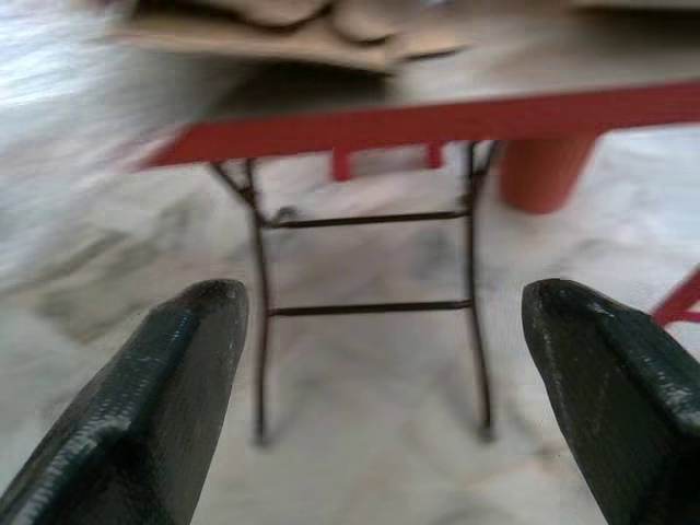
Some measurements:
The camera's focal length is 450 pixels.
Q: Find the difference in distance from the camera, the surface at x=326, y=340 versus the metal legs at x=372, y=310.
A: The surface at x=326, y=340 sits 5.5 inches further back.
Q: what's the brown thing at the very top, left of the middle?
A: looks like a piece of cardboard
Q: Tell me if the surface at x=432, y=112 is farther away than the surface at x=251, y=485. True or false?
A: false
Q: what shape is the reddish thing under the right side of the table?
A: roughly a cylinder with a rounded bottom
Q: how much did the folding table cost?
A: can't tell from the photo
